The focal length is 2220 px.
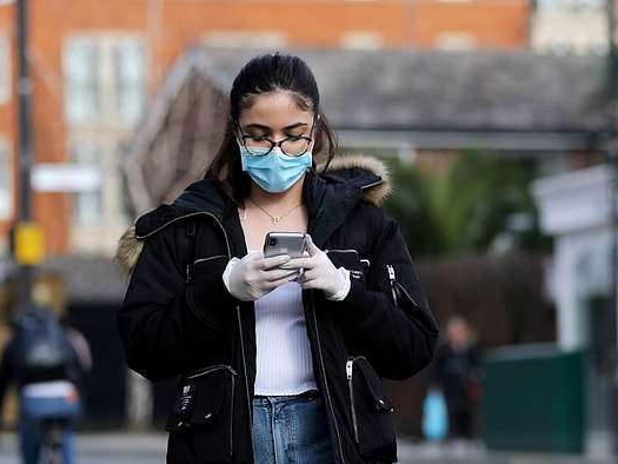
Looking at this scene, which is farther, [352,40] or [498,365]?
[352,40]

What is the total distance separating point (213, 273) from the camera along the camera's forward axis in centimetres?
517

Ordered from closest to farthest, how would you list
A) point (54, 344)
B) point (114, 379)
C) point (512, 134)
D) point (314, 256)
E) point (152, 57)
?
point (314, 256) < point (54, 344) < point (114, 379) < point (512, 134) < point (152, 57)

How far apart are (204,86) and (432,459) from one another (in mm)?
22591

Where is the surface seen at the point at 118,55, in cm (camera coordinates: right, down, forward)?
(-571, -527, 6657)

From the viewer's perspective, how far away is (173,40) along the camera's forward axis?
217 ft

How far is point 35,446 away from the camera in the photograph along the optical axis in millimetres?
16340

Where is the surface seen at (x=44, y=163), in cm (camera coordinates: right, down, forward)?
(-721, -188, 6052)

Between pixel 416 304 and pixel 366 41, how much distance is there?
6454 centimetres

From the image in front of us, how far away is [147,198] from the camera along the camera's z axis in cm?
4416

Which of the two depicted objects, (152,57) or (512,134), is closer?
(512,134)

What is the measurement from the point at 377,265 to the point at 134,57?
61.7 m

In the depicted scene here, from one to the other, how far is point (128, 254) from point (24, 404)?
11245 millimetres

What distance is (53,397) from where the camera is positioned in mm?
16497

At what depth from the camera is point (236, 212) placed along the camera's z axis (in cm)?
531

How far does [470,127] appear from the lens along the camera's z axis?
4682 cm

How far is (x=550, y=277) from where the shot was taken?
32.9 m

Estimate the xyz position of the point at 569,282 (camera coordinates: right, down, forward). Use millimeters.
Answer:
(3382, 650, 28958)

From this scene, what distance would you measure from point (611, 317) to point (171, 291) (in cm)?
1955

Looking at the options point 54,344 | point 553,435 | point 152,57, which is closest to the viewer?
point 54,344

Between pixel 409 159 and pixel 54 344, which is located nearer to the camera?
pixel 54 344

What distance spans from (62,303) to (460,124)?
13.0m

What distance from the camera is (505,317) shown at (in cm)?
3385
